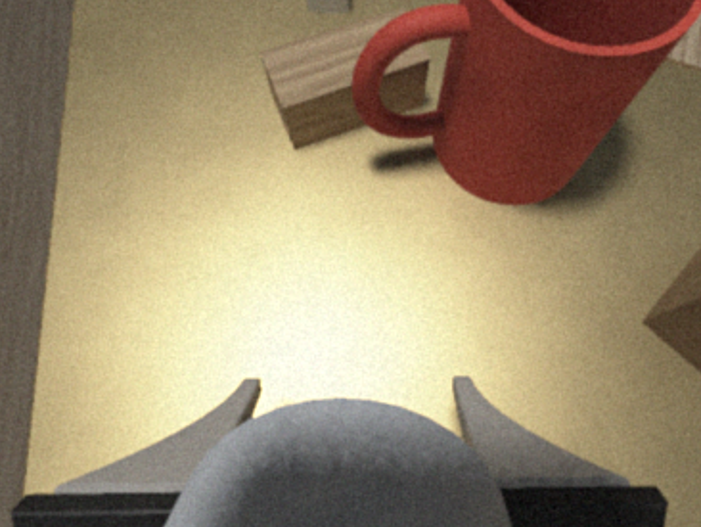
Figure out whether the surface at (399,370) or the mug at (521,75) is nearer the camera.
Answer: The mug at (521,75).
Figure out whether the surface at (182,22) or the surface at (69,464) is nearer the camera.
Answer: The surface at (69,464).
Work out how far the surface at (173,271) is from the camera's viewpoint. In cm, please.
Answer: 22.8cm.
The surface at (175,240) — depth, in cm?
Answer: 23.2cm.
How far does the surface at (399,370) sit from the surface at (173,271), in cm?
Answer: 10.1cm.
